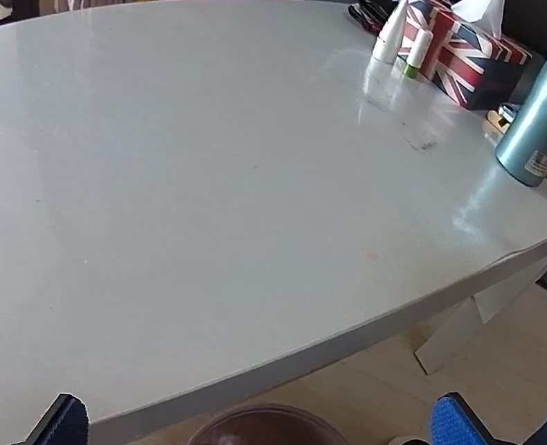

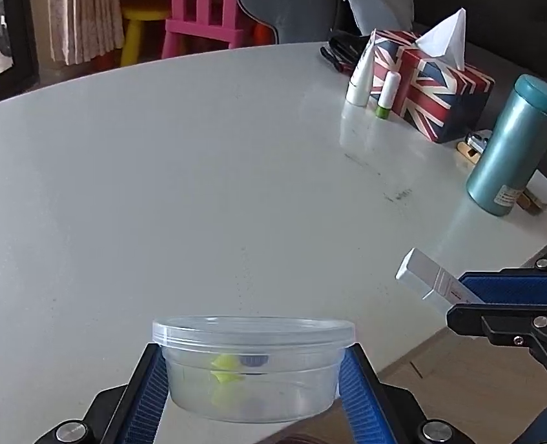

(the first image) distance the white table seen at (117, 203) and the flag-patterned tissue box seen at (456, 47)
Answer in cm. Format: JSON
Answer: {"result_cm": 44.7}
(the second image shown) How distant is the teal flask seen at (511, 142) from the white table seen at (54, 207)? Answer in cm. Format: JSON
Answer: {"result_cm": 46.4}
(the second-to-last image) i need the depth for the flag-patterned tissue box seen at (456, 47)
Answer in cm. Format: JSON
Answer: {"result_cm": 47.7}
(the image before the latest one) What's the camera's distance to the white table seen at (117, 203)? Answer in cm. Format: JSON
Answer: {"result_cm": 27.2}
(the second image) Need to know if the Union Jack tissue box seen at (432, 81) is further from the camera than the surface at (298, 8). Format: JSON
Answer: {"result": false}
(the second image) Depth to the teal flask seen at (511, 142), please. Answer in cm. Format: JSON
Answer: {"result_cm": 36.1}
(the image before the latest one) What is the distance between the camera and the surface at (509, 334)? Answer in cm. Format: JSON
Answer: {"result_cm": 84.4}
